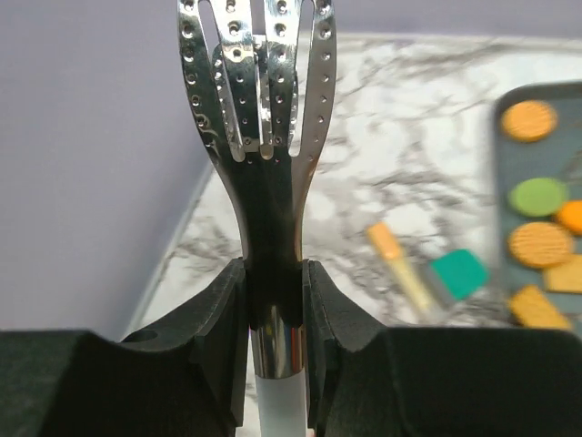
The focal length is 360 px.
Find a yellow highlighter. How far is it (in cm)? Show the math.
Location: (393, 254)
Edge pixels: (373, 226), (436, 321)
Apparent size = sqrt((436 - 373)^2 + (321 - 226)^2) = 114 px
Physical size: about 11.3 cm
Depth = focal length * physical size / apparent size = 360 * 11.3 / 114 = 35.7 cm
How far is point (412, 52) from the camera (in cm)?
47.3
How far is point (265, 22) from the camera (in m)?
0.10
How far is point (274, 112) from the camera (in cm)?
10.9
